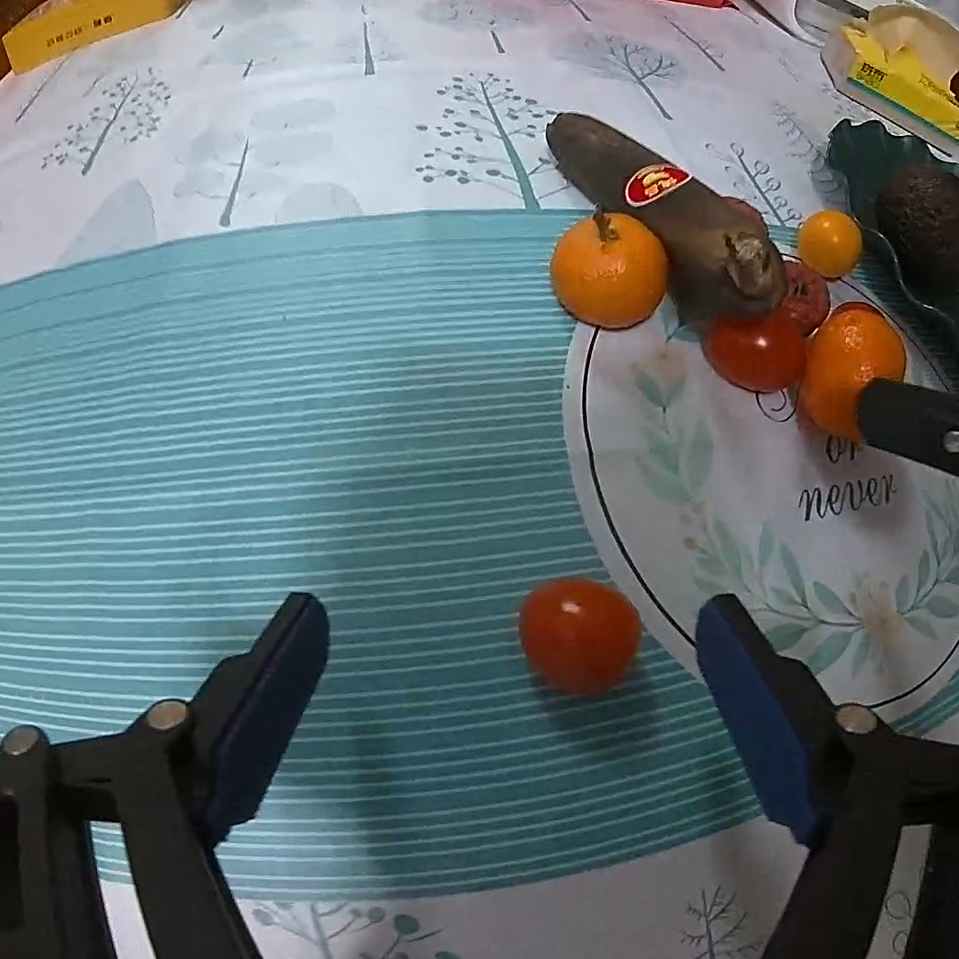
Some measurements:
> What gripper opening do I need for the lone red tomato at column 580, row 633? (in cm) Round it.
The true width of the lone red tomato at column 580, row 633 is 3 centimeters.
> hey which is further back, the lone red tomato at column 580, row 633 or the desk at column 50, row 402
Between the lone red tomato at column 580, row 633 and the desk at column 50, row 402, the more distant from the lens is the desk.
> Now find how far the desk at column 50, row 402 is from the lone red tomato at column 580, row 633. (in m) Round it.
The distance of the lone red tomato at column 580, row 633 from the desk at column 50, row 402 is about 0.19 meters.
